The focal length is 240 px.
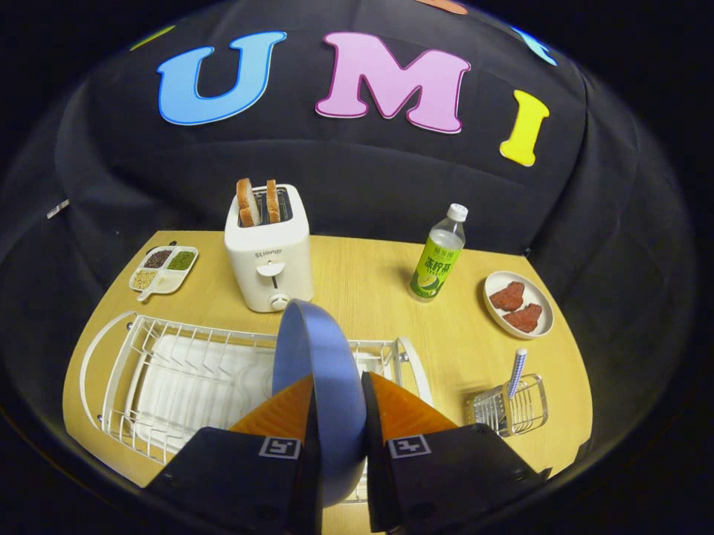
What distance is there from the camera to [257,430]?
69 millimetres

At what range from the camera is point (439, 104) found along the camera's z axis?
426 mm

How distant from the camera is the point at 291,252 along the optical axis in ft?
1.065

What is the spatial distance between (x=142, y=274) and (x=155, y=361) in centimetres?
26.1

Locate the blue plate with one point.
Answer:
(316, 371)

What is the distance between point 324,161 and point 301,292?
1.166ft

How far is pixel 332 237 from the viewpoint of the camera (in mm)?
603

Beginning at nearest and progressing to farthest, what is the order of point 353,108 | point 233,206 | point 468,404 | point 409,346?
point 409,346 → point 468,404 → point 233,206 → point 353,108

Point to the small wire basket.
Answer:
[509,409]

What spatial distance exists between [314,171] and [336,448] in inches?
22.97

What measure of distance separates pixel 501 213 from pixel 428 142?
0.382m

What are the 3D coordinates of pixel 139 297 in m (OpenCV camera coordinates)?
(-0.455, 0.066, 0.354)

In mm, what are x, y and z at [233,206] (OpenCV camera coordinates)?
(-208, -121, 367)

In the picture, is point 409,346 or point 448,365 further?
point 448,365

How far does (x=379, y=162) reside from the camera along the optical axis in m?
0.534

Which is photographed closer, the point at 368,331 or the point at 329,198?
the point at 368,331

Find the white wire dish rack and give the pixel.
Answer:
(190,375)

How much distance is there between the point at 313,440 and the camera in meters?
0.070

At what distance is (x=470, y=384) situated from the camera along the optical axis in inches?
12.70

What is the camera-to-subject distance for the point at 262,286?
34.6 centimetres

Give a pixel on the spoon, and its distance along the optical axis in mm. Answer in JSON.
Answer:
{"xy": [517, 371], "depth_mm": 217}
